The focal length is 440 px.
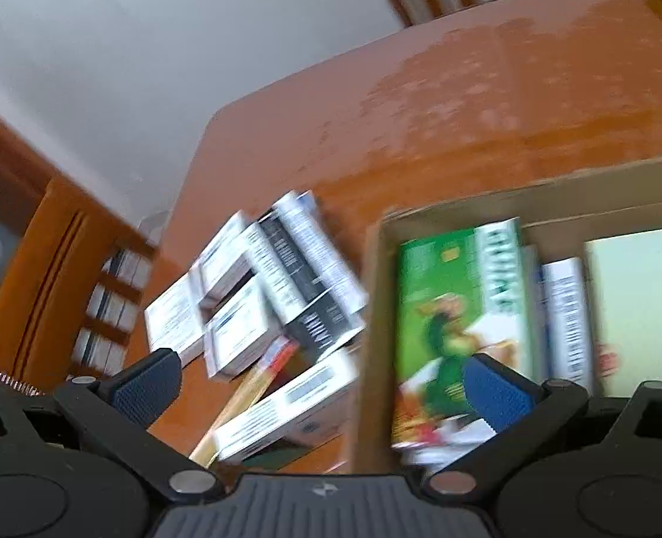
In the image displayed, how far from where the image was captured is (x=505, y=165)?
0.366 meters

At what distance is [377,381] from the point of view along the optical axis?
0.732ft

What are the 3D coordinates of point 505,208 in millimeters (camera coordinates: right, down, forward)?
(100, -34, 238)

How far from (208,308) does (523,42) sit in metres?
0.471

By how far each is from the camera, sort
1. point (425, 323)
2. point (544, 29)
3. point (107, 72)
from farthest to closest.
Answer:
1. point (107, 72)
2. point (544, 29)
3. point (425, 323)

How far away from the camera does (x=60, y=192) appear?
2.104ft

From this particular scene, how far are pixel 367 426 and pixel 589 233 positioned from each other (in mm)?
173

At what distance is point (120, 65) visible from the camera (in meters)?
1.307

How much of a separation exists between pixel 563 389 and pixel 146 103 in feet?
5.552

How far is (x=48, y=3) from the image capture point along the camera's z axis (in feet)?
3.462

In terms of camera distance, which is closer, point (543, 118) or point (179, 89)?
point (543, 118)

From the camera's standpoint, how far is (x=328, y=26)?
1.134 m

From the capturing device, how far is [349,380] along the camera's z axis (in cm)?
26.9

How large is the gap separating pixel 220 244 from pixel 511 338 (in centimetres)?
33.1

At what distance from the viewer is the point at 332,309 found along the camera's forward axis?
339 mm

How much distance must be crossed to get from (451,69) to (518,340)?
0.383 metres

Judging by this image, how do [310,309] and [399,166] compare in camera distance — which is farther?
[399,166]

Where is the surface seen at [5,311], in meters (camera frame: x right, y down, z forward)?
(-0.496, 0.071, 0.539)

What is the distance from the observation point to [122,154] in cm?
173.3

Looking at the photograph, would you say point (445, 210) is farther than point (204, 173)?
No

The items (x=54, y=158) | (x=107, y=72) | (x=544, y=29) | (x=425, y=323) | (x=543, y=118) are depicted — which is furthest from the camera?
(x=54, y=158)

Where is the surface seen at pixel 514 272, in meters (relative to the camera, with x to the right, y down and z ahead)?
(0.100, 0.003, 0.226)

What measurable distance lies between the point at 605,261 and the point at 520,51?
1.063ft
